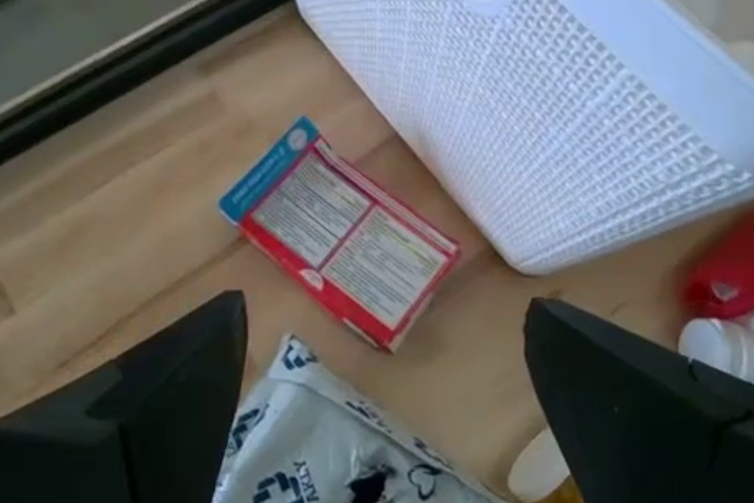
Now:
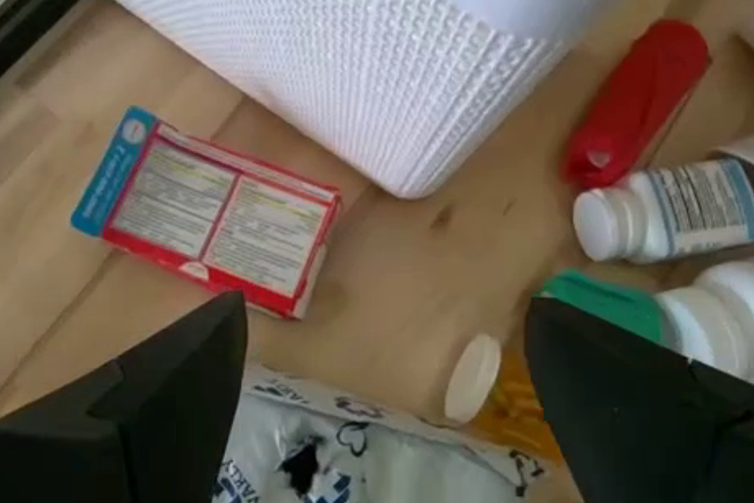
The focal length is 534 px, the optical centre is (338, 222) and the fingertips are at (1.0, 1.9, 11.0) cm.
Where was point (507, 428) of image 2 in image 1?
out of view
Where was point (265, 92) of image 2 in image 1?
[420, 138]
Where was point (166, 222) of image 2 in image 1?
[298, 227]
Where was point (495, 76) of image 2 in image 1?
[692, 193]
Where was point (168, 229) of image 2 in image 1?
[298, 233]
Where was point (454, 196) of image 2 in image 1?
[566, 282]
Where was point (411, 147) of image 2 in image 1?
[559, 228]
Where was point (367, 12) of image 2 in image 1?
[584, 105]
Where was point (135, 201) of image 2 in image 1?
[276, 200]
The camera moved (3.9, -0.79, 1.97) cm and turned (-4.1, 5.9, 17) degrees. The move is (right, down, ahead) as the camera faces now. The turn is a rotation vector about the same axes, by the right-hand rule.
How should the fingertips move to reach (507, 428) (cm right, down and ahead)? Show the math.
Same point in image 1: out of view, so can't triangulate
Depth by eye ≈ 27.8 cm
Right of the camera = (x - centre x) · depth / focal length = (507 - 338) · 27.8 / 534 = 8.8 cm
Down from the camera = (y - centre y) · depth / focal length = (428 - 222) · 27.8 / 534 = 10.7 cm
From the fingertips = (right, down, depth) - fingertips = (8.8, 10.7, 27.8) - (1.0, 1.9, 11.0) = (7.8, 8.8, 16.8) cm
Is that point where the fingertips would close? no
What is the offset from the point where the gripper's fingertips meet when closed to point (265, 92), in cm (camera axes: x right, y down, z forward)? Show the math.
Same point in image 1: (420, 138)
Lens distortion: small
With the camera's turn undone = (420, 138) rotated by (4.1, -5.9, -17) degrees = (332, 87)
Shift in x = 332 - 265 = 67 px
Pixels from centre = 332 - 338 = -6 px
Depth = (focal length · move right - pixels from centre · move ahead) / shift = (534 · 3.9 - (-6) · 1.97) / 67 = (2082.6 - (-11.82)) / 67 = 2094.42 / 67 = 31.3 cm
Right of the camera = (x - centre x) · depth / focal length = (265 - 338) · 31.3 / 534 = -4.3 cm
Down from the camera = (y - centre y) · depth / focal length = (92 - 222) · 31.3 / 534 = -7.6 cm
From the fingertips = (right, down, depth) - fingertips = (-4.3, -7.6, 31.3) - (1.0, 1.9, 11.0) = (-5.3, -9.5, 20.3) cm
Is that point where the fingertips would close? no
